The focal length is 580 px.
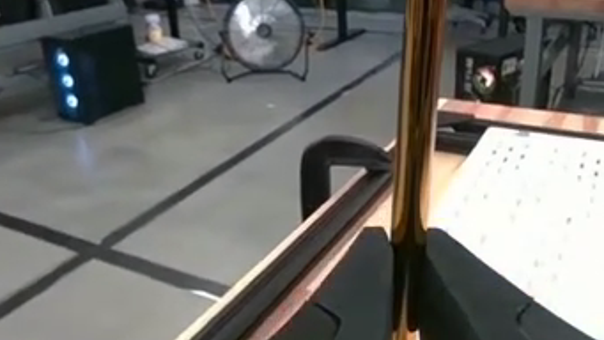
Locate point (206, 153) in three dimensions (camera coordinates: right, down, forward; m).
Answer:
(-0.478, -0.087, 2.973)

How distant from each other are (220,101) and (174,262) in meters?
1.786

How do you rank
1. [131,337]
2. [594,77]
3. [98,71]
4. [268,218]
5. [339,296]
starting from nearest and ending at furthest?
[339,296], [131,337], [268,218], [594,77], [98,71]

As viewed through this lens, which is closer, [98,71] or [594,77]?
[594,77]

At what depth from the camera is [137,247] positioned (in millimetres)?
2192

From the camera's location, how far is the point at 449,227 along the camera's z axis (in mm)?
255

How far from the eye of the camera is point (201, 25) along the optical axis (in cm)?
492.3

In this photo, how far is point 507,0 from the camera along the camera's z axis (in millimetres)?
1807

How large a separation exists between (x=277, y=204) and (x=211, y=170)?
48.8 centimetres

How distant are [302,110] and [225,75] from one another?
98.9cm

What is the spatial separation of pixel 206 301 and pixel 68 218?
892mm

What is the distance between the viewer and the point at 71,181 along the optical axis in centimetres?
275.8

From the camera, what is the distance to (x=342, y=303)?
2.90 inches

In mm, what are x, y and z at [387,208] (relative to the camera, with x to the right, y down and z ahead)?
(84, 37, 556)

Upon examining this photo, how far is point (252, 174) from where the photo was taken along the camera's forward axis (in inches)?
106.20

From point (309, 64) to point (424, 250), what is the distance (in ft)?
13.991

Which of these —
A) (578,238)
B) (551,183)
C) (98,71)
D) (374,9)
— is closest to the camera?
(578,238)

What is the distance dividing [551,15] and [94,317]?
171.7 cm

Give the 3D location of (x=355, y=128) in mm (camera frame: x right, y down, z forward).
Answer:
(298, -230, 3150)

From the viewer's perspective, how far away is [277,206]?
95.04 inches

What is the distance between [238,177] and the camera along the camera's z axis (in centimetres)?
268.8

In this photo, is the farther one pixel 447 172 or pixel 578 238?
pixel 447 172

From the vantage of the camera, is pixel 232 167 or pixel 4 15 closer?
pixel 232 167
